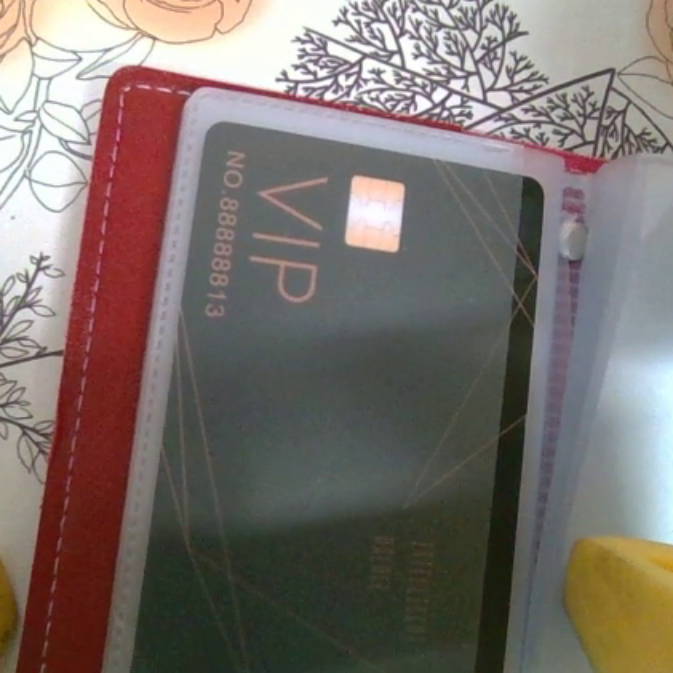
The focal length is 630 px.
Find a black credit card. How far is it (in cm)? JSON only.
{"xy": [336, 509], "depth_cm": 9.1}
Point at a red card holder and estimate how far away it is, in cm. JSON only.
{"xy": [61, 653], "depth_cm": 8.8}
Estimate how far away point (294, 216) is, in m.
0.09
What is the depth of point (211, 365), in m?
0.09
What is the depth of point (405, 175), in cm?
9.6
